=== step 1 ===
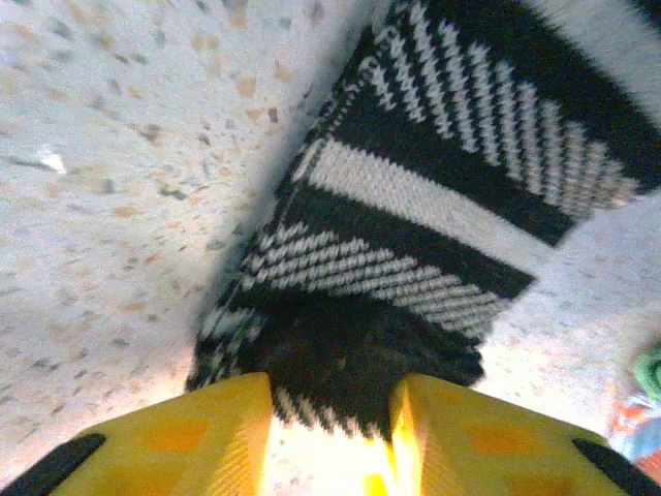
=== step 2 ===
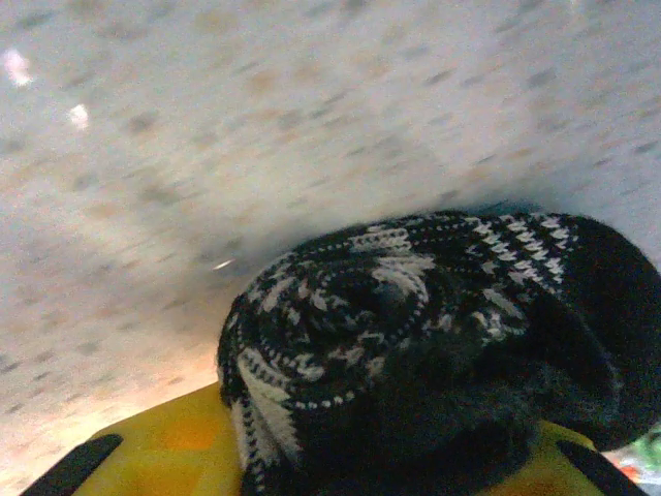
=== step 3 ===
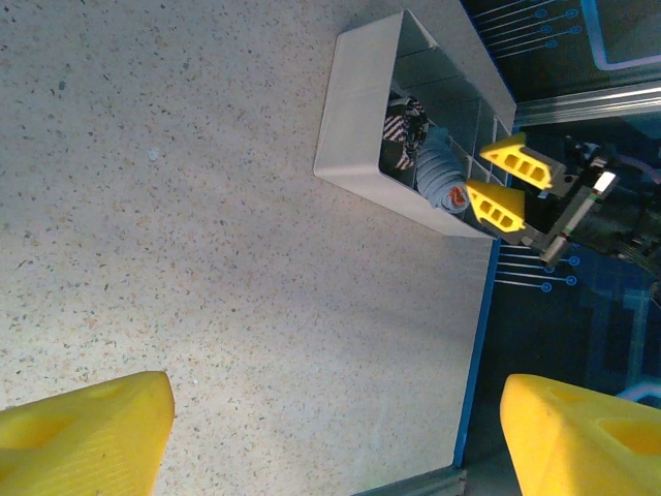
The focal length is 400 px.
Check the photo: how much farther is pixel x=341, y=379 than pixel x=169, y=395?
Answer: 14.2 in
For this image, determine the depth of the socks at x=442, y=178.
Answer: 15.0 in
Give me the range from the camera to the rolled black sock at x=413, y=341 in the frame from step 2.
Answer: 2.7 in
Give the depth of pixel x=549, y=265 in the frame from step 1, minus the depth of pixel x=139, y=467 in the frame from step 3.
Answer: 2.2 in
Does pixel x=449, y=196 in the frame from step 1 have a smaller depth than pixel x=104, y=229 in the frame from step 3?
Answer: yes
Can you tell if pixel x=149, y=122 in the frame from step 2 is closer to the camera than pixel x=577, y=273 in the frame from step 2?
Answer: yes
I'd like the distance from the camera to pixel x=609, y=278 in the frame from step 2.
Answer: 3.4 in
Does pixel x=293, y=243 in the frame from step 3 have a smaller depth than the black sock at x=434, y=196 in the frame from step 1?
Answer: no
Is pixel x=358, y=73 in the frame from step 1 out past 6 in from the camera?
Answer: no
